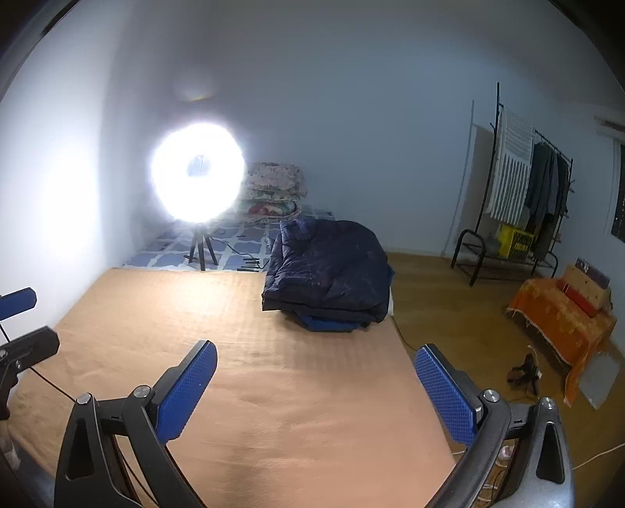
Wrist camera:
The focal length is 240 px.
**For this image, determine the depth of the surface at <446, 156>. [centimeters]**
169.7 cm.

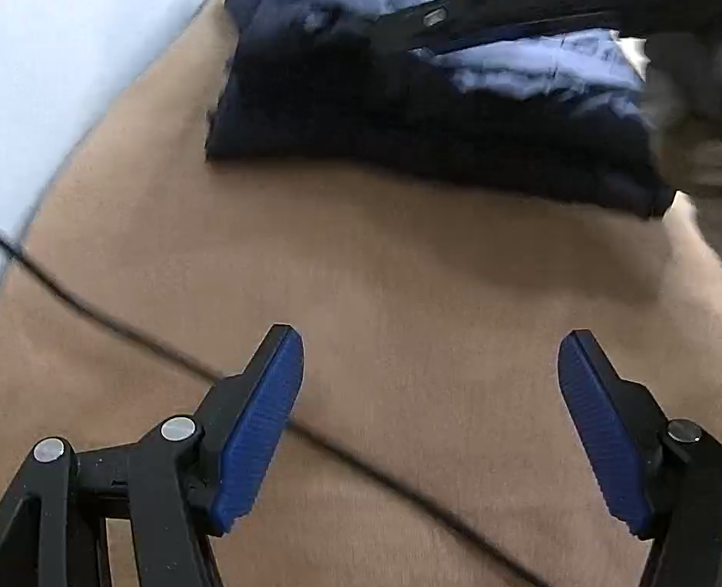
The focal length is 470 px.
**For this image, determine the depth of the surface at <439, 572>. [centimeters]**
13.2 cm.

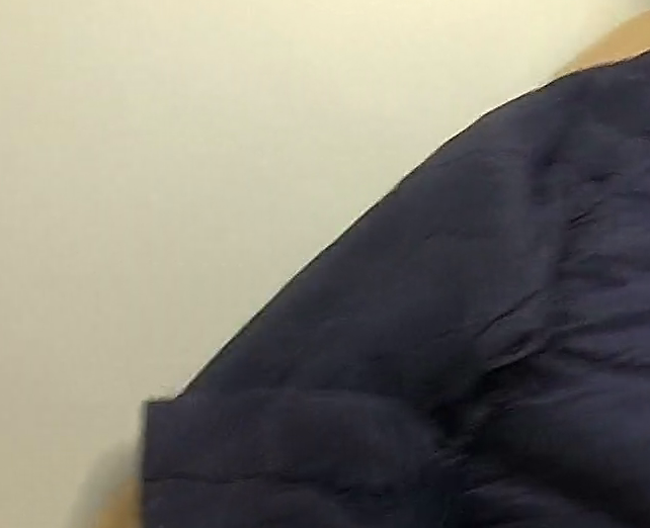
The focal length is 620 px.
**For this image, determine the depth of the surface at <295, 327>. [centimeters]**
32.7 cm.

